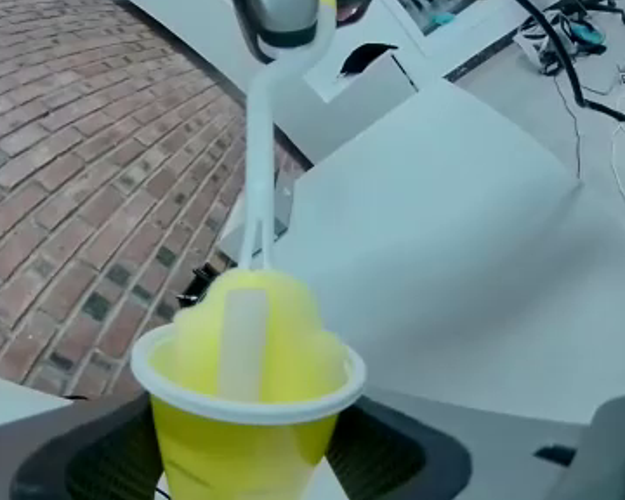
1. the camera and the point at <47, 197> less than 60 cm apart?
Yes.
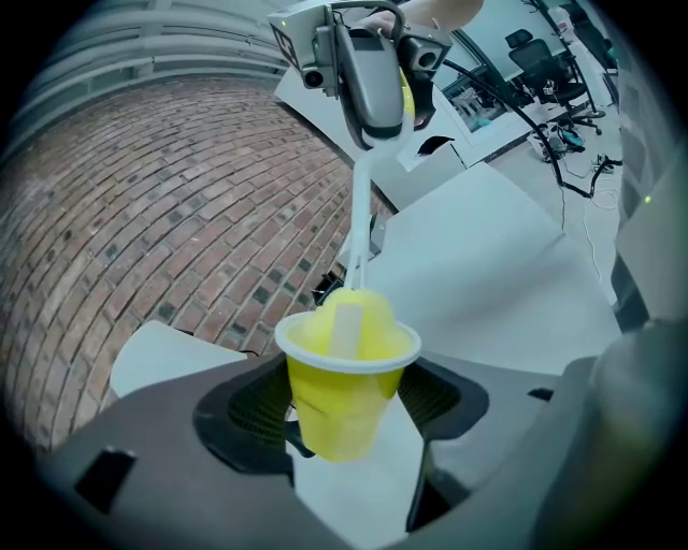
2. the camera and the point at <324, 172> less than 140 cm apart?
Yes.
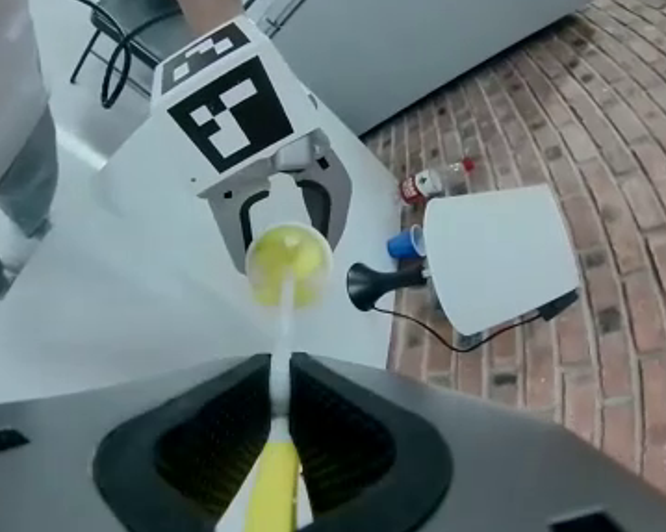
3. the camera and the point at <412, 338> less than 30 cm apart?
No.
